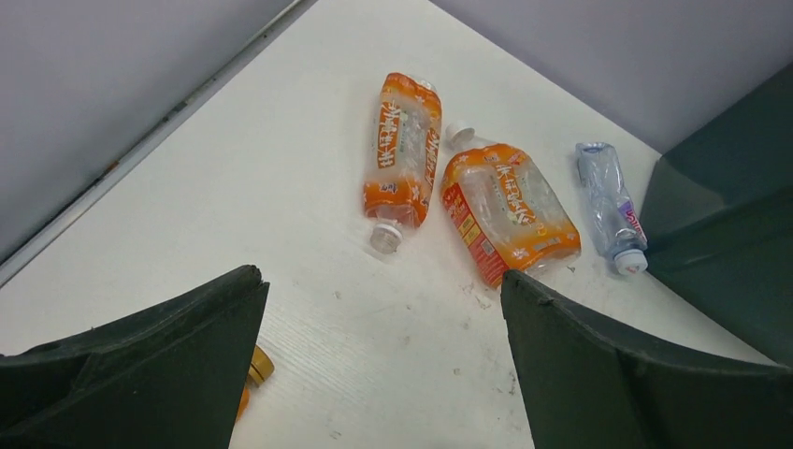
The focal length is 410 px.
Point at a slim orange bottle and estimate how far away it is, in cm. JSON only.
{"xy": [403, 159], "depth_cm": 40.8}
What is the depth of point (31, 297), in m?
0.31
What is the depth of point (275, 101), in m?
0.45
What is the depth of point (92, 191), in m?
0.37
